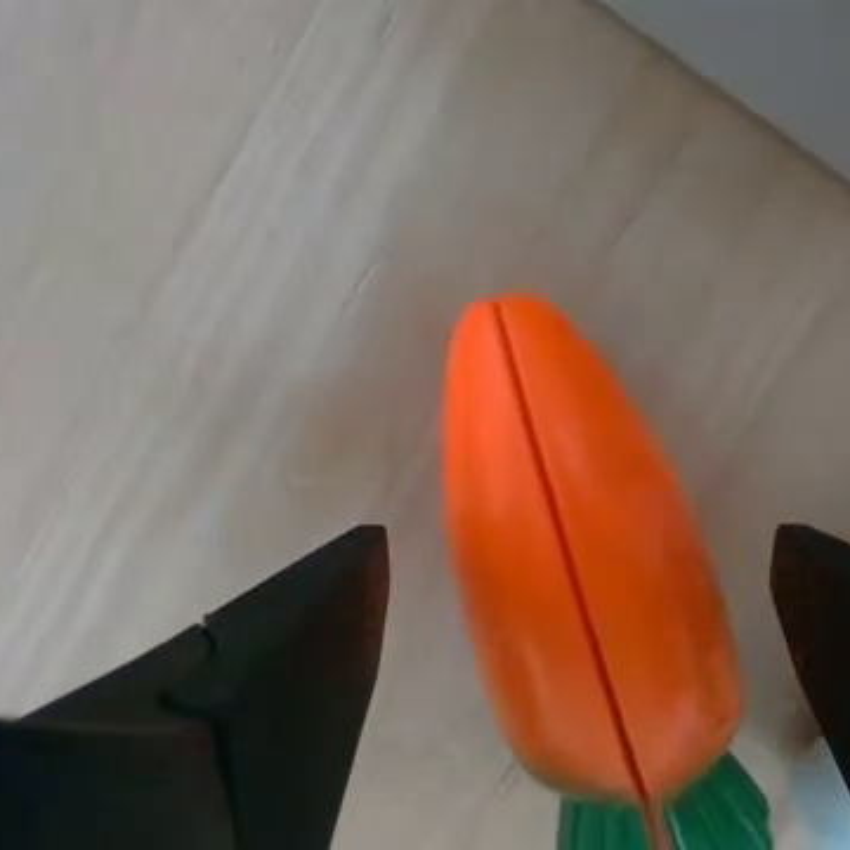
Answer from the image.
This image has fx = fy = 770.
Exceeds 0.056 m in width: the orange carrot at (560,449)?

No

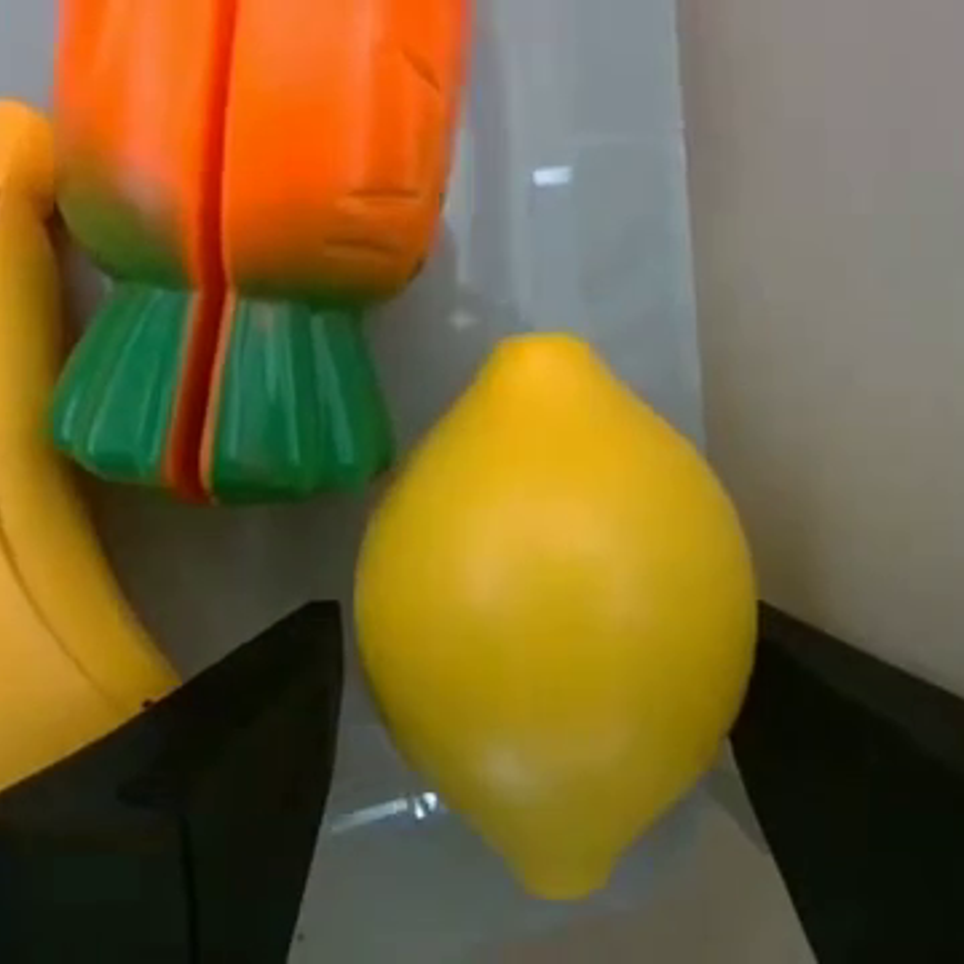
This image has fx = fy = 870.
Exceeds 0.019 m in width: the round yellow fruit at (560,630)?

Yes

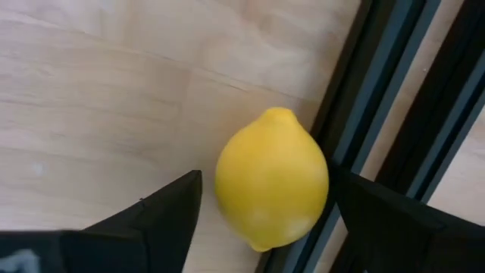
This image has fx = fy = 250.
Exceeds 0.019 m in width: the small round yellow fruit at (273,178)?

Yes

